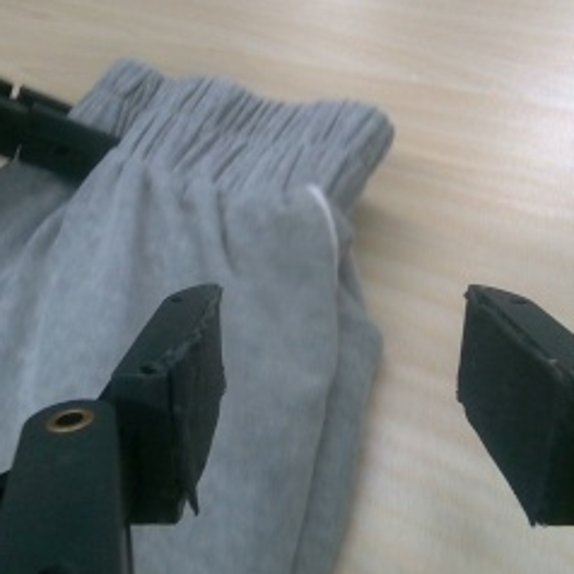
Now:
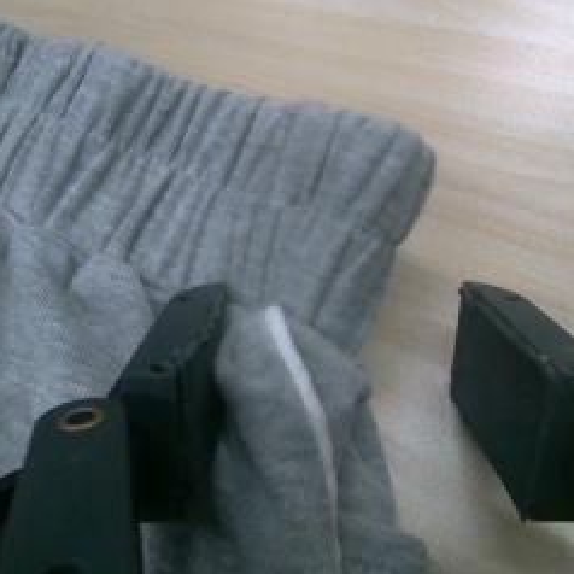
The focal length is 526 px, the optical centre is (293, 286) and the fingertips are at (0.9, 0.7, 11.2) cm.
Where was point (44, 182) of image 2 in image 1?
[175, 148]
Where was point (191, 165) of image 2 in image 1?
[259, 136]
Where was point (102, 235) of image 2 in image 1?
[202, 174]
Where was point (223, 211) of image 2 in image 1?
[270, 152]
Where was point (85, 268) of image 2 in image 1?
[189, 190]
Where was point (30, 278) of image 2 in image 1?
[164, 194]
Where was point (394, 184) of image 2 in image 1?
[372, 134]
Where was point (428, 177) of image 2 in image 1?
[390, 135]
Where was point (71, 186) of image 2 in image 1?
[190, 151]
